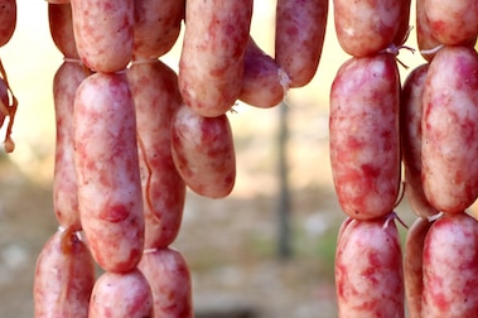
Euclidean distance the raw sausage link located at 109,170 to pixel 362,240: 13.9 cm
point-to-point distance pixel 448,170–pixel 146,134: 18.6 cm
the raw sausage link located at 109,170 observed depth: 95.4 cm
